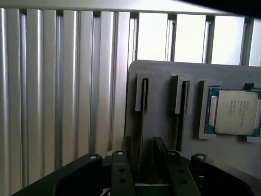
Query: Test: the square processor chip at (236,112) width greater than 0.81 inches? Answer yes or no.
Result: Yes.
